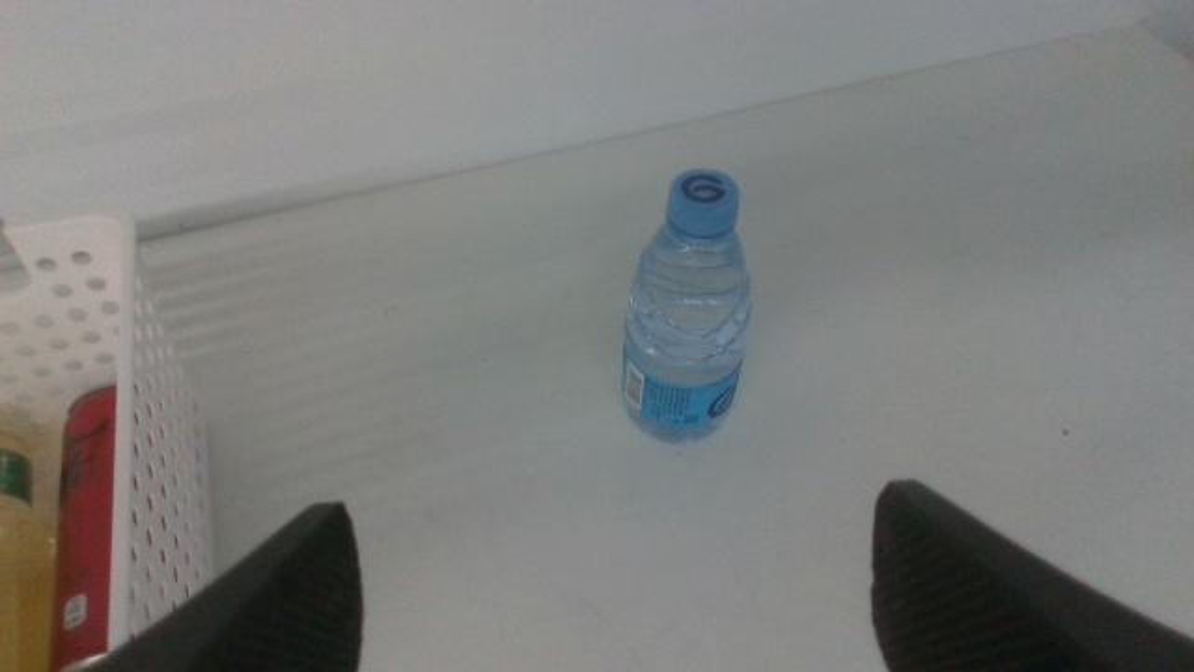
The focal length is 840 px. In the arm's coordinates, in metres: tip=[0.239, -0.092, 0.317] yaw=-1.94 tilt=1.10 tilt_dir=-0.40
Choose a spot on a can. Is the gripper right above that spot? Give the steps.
Can: at (84, 523)
Going straight down, the gripper lands: below the image
Offset right in the image ≈ -0.222 m
Offset up in the image ≈ 0.139 m
Image right, in the arm's axes = (cos(yaw), sin(yaw)) = (cos(-1.94), sin(-1.94)) = (-0.361, -0.933)
Image up, in the arm's axes = (-sin(yaw), cos(yaw)) = (0.933, -0.361)
Move = offset right * image right + offset up * image up = -0.222 * (-0.361, -0.933) + 0.139 * (0.933, -0.361) = (0.210, 0.157) m
Target = tip + move = (0.239, -0.092) + (0.210, 0.157) = (0.449, 0.065) m
Distance to move = sqrt(0.210^2 + 0.157^2) = 0.262 m
Lined up (within 0.02 m)? 0.262 >= 0.02, so no
